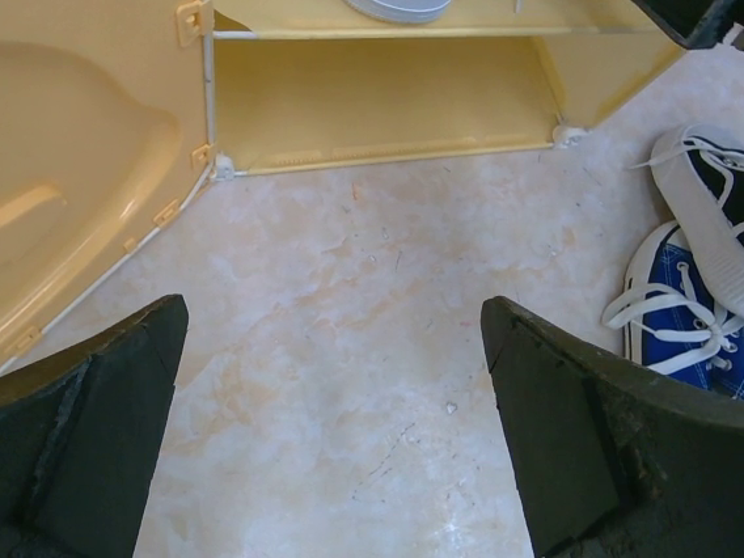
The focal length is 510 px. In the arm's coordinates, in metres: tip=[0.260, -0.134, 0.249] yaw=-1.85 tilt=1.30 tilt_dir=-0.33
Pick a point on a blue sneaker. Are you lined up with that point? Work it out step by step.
Blue sneaker: at (681, 334)
Going straight down, the gripper lands at: (274, 408)
Error right in the image ≈ 0.305 m
Error up in the image ≈ 0.056 m
Image right, in the arm's axes = (cos(yaw), sin(yaw)) = (cos(-1.85), sin(-1.85)) = (-0.276, -0.961)
Image up, in the arm's axes = (-sin(yaw), cos(yaw)) = (0.961, -0.276)
Move = error right * image right + error up * image up = 0.305 * (-0.276, -0.961) + 0.056 * (0.961, -0.276) = (-0.030, -0.309) m
Goal = tip + move = (0.260, -0.134) + (-0.030, -0.309) = (0.230, -0.443) m
Length of the move = sqrt((-0.030)^2 + (-0.309)^2) = 0.310 m
Lined up (within 0.02 m)? 0.310 >= 0.02, so no
